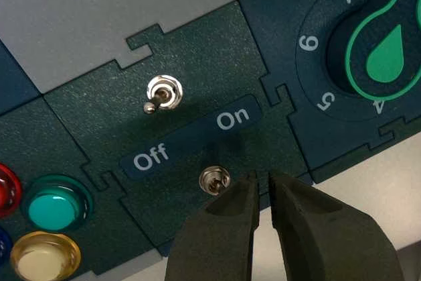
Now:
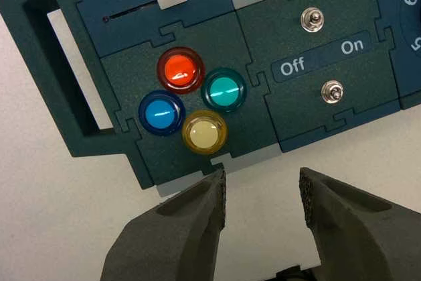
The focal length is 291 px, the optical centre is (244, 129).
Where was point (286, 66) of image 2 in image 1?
[141, 158]
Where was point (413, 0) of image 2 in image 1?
[313, 43]
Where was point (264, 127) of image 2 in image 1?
[130, 235]
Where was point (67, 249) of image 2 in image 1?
out of view
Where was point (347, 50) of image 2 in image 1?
[227, 124]
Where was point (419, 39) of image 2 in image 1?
[328, 95]
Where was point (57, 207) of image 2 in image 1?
out of view
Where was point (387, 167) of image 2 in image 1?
hidden
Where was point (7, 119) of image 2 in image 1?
out of view
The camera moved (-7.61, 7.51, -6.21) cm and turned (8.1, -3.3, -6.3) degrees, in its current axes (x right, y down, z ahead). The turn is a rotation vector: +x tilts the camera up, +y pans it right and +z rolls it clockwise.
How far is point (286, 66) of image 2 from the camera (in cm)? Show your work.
Match in image 1: (141, 158)
Lens distortion: small
Corrected for the turn = (141, 158) rotated by (-8.1, 3.3, 6.3) degrees = (153, 189)
Shift in x = 153 - 286 = -133 px
Pixels from centre = 153 - 244 = -91 px
Depth = (focal length * move right - pixels from centre * move ahead) / shift = (291 * (-7.61) - (-91) * (-6.21)) / (-133) = (-2214.51 - 565.11) / (-133) = -2779.62 / (-133) = 20.9 cm
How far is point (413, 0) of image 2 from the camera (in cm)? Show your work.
Match in image 1: (313, 43)
Lens distortion: small
Corrected for the turn = (313, 43) rotated by (-8.1, 3.3, 6.3) degrees = (335, 94)
Shift in y = 94 - 0 = 94 px
Pixels from centre = 94 - 129 = -35 px
Depth = (focal length * move down - pixels from centre * move ahead) / shift = (291 * 7.51 - (-35) * (-6.21)) / 94 = (2185.41 - 217.35) / 94 = 1968.06 / 94 = 20.9 cm
